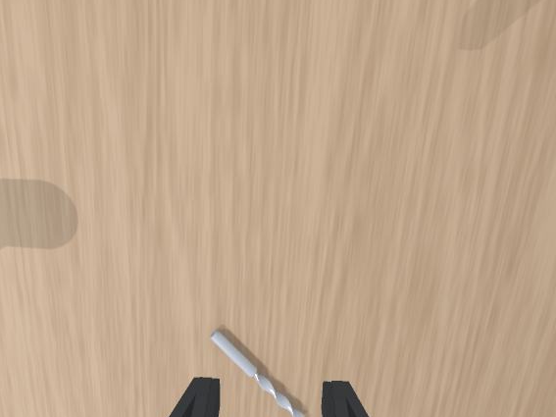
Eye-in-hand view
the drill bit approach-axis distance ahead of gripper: 9.6 centimeters.
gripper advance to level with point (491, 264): 9.6 centimeters.
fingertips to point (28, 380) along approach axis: 10.8 centimeters.
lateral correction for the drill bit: Left.
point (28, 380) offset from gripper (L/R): Left: 13.2 centimeters.
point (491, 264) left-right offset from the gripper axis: Right: 9.9 centimeters.
